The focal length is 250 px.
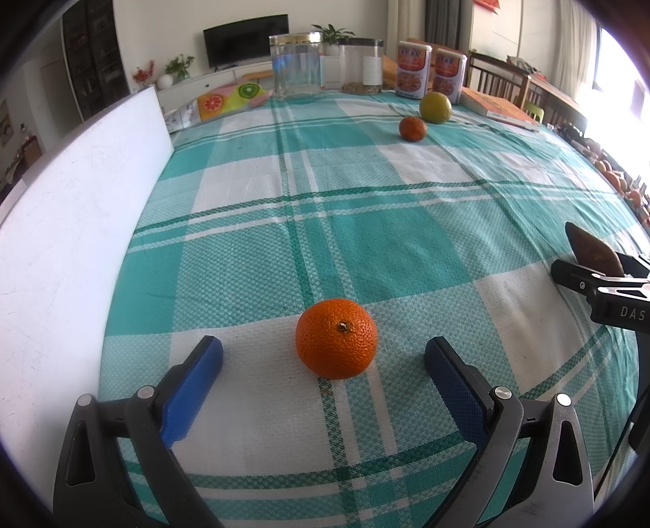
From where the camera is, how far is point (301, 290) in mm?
132

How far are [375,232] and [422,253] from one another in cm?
3.3

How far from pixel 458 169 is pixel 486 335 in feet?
0.572

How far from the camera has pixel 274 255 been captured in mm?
148

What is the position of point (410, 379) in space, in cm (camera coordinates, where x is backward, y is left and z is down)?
(-10.2, -4.1, 5.1)

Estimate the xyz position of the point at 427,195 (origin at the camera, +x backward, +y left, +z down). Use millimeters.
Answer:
(-181, -84, -58)

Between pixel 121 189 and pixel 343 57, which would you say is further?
pixel 343 57

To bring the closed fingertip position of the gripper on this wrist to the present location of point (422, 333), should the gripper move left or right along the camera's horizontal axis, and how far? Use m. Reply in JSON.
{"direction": "right", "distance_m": 0.051}

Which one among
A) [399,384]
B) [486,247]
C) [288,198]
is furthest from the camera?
[288,198]

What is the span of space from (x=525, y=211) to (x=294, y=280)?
221 millimetres

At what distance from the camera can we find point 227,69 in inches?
69.32

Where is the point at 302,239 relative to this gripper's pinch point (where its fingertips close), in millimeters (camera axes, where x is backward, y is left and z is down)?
(-24, 12, -53)

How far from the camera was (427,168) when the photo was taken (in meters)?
0.207

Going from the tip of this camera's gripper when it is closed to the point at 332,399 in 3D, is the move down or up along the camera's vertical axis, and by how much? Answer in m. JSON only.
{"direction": "down", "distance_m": 0.022}

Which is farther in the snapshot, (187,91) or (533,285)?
(187,91)

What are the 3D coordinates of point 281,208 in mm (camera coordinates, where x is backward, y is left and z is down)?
(-174, 28, -43)

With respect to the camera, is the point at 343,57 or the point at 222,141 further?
the point at 343,57

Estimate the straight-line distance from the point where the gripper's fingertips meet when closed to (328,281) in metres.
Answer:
0.029

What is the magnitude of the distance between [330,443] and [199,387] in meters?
0.058

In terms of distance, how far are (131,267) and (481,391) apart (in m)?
0.214

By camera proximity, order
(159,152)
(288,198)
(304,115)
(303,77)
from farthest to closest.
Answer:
(303,77), (304,115), (159,152), (288,198)

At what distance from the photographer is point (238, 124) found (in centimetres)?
29.4

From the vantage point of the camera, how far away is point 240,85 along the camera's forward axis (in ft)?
1.036

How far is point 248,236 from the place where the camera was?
15.9 cm

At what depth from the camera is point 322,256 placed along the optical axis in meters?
0.146

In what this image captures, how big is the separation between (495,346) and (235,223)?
0.596 feet

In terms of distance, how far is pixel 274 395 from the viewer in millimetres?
100
